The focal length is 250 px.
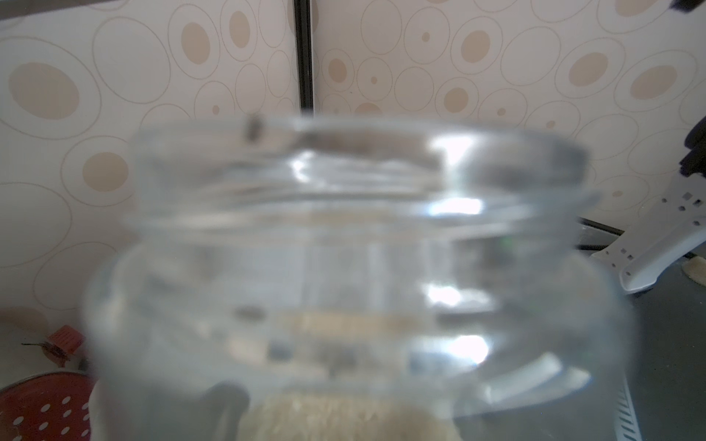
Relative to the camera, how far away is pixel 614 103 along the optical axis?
521 mm

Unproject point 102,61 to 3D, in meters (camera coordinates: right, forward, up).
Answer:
(-0.334, 0.331, 0.202)

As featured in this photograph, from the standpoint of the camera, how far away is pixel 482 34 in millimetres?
540

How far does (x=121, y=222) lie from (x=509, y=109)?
2.767 ft

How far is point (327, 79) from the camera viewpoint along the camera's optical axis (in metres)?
0.73

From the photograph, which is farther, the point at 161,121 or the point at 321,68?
the point at 321,68

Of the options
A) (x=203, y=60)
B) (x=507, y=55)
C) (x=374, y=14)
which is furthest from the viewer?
(x=374, y=14)

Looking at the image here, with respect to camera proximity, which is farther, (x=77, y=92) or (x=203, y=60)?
(x=203, y=60)

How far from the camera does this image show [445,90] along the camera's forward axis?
2.077 feet

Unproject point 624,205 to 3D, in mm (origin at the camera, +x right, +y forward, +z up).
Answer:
(707, 630, 38)

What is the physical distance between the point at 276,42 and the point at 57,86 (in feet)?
1.44

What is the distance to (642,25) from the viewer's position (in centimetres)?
44.3

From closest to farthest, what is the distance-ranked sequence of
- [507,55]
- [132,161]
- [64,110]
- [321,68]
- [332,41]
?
[64,110] < [132,161] < [507,55] < [332,41] < [321,68]

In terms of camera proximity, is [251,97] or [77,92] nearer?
[77,92]

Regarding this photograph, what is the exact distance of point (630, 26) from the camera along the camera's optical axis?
1.472 ft

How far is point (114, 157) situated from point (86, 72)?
4.33 inches

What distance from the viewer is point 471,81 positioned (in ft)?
1.97

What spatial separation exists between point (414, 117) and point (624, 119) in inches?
17.66

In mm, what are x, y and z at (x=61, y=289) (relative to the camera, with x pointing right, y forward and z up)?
(-435, 370, -97)

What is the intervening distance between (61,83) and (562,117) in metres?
0.90

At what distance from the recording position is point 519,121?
610 millimetres

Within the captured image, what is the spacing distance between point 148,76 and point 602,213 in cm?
105.4

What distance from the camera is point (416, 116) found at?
0.70 metres
